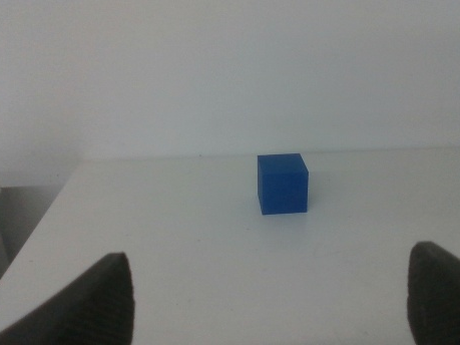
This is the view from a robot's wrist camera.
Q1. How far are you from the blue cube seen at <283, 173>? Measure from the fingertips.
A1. Roughly 0.364 meters.

